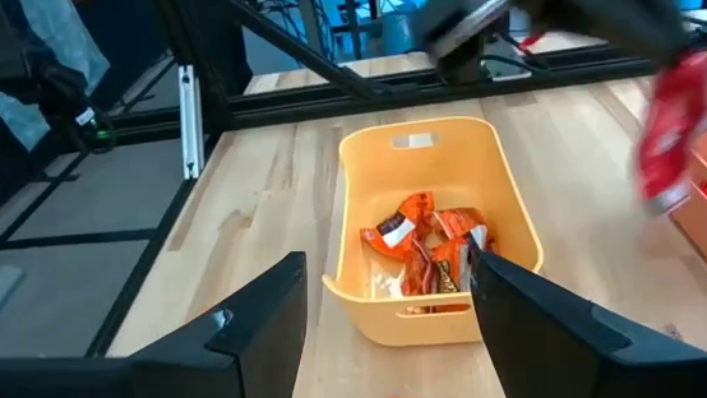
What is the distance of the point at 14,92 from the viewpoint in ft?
1.949

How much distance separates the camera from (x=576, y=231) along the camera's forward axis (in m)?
0.361

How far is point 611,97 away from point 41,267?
2143 mm

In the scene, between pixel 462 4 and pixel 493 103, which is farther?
pixel 493 103

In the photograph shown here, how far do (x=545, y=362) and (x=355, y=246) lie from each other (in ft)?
0.977

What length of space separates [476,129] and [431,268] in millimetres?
140

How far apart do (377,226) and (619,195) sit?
0.759 ft

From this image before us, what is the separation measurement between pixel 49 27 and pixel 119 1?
74.3 centimetres

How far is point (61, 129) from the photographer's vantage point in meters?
0.651

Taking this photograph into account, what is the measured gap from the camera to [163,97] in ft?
10.160

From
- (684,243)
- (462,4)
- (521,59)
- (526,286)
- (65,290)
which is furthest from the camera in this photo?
(65,290)

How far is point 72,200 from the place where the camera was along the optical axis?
2.164 metres

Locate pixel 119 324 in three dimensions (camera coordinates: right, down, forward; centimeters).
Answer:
(-21.4, 11.5, 37.9)

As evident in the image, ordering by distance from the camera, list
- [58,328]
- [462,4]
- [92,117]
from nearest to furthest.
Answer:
1. [462,4]
2. [92,117]
3. [58,328]

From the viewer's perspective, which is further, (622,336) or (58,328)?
(58,328)

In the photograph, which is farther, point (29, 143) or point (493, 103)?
point (29, 143)

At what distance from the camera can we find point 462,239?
340 mm

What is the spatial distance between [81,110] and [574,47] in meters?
0.748

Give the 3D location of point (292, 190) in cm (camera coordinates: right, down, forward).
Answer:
(-7.0, -1.0, 48.4)

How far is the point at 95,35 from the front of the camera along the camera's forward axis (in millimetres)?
2942

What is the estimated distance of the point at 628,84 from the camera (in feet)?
1.711

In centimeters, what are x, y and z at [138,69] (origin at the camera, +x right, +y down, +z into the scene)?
(-172.3, -103.9, 334.7)

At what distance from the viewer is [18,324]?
1553 mm
